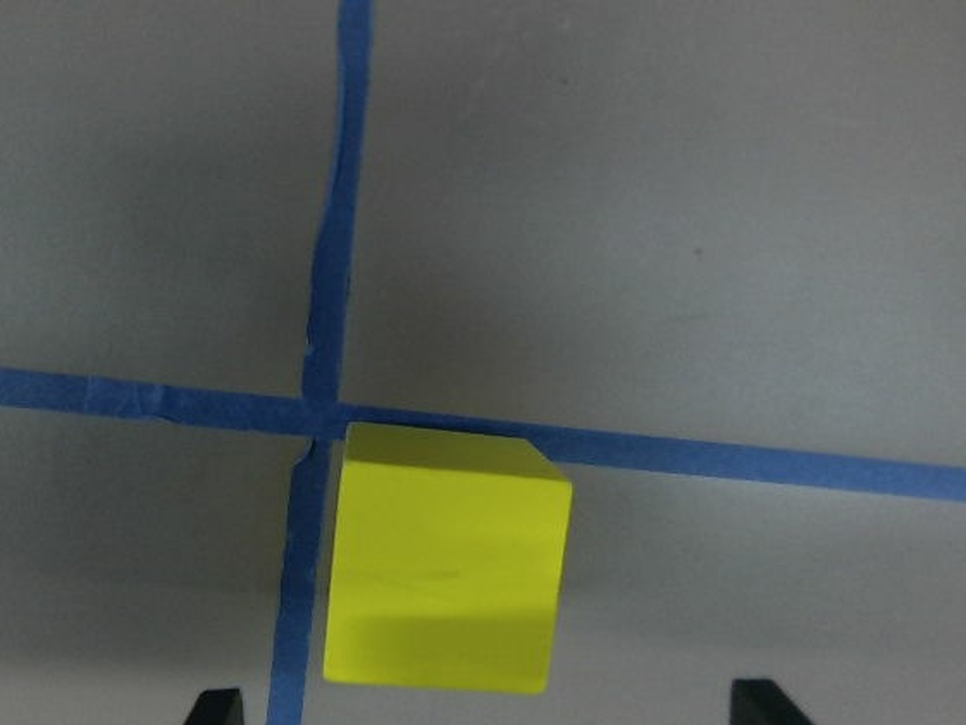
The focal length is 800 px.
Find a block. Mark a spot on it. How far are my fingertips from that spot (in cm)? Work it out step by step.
Where the fingertips would meet: at (481, 702), depth ~ 16.0 cm
Block: at (450, 560), depth ~ 17.3 cm
Ahead = object depth - fingertip depth = 17.3 - 16.0 = 1.3 cm
Right of the fingertips ~ -0.6 cm
Down from the fingertips ~ -2.6 cm
Straight-line distance = sqrt(ahead**2 + right**2 + down**2) = sqrt(1.3**2 + (-0.6)**2 + (-2.6)**2) = 3.0 cm
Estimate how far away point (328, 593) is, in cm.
22.5
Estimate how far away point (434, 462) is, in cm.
17.7
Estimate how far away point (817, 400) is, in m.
0.23
